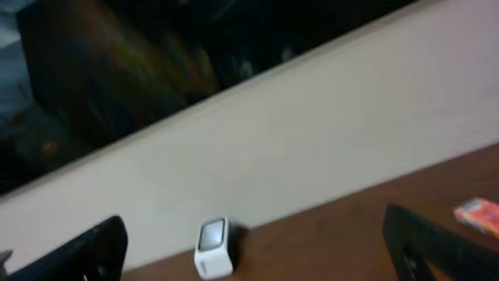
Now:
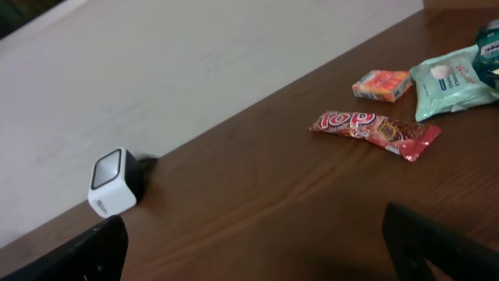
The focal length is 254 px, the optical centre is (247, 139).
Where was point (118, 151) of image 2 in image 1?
[222, 220]
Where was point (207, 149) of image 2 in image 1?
[297, 234]
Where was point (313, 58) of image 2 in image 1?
[408, 164]
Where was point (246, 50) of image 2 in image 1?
[344, 151]
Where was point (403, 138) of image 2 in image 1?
out of view
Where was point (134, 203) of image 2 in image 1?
[231, 272]
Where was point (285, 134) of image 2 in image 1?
[379, 242]
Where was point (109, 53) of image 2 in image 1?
[232, 142]
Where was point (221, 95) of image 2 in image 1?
[315, 185]
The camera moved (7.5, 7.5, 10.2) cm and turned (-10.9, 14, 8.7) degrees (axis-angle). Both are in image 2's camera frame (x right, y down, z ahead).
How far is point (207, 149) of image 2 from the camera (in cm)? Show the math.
In image 1: (297, 234)
Lens distortion: small
Corrected for the turn = (297, 234) rotated by (10.9, -14, -8.7) degrees = (243, 177)
Parallax in x = 243 - 207 = 36 px
Pixels from centre = 243 - 247 = -4 px
Depth = (focal length × move right - pixels from centre × move ahead) / parallax = (254 × 7.5 - (-4) × 10.2) / 36 = (1905 - (-40.8)) / 36 = 1945.8 / 36 = 54.0 cm
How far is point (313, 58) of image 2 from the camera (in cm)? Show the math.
In image 1: (408, 164)
Lens distortion: small
Corrected for the turn = (408, 164) rotated by (10.9, -14, -8.7) degrees = (330, 98)
Parallax in y = 98 - 58 = 40 px
Pixels from centre = 98 - 139 = -41 px
Depth = (focal length × move down - pixels from centre × move ahead) / parallax = (254 × 7.5 - (-41) × 10.2) / 40 = (1905 - (-418.2)) / 40 = 2323.2 / 40 = 58.1 cm
